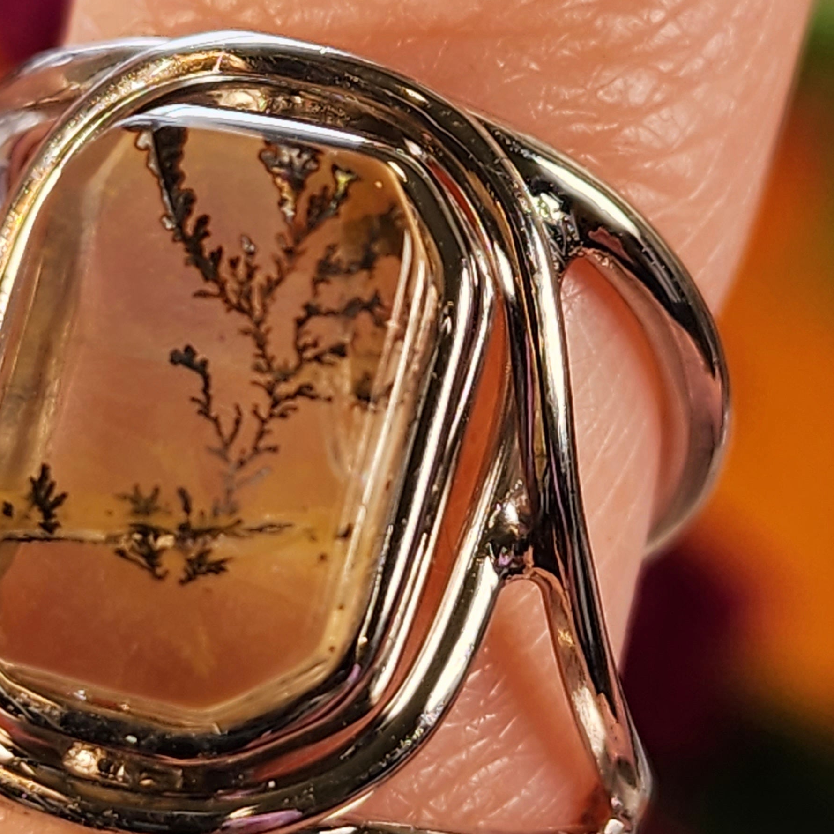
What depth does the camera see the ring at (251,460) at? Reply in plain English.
5.9 centimetres from the camera.

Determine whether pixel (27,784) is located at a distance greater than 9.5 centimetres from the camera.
No

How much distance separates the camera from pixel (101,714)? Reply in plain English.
The depth is 5.8 centimetres.

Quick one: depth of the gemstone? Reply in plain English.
The gemstone sits about 5.9 centimetres away.

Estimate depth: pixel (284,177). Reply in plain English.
Roughly 5.8 centimetres from the viewpoint.

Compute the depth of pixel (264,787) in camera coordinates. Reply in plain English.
Close to 5.7 centimetres.

